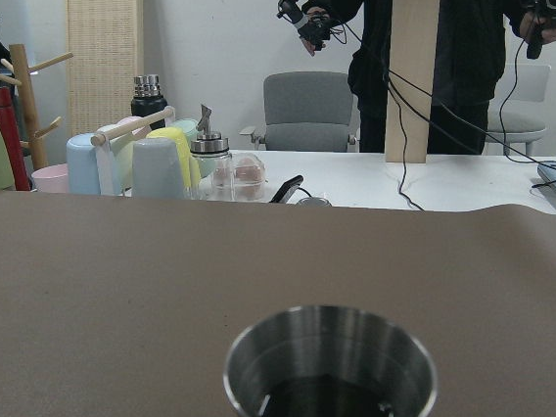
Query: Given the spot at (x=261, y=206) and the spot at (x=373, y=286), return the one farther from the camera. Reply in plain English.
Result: My answer is the spot at (x=261, y=206).
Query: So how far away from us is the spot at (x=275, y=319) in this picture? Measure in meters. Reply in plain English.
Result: Looks like 0.123 m.
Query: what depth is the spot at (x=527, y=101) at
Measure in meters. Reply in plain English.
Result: The camera is 1.841 m from the spot at (x=527, y=101).
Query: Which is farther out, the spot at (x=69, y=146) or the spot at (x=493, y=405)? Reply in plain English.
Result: The spot at (x=69, y=146), by depth.
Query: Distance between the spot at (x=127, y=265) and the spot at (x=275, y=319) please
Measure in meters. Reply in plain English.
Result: Around 0.306 m, point to point.
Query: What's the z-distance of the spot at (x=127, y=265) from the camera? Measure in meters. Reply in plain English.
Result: 0.399 m, roughly.
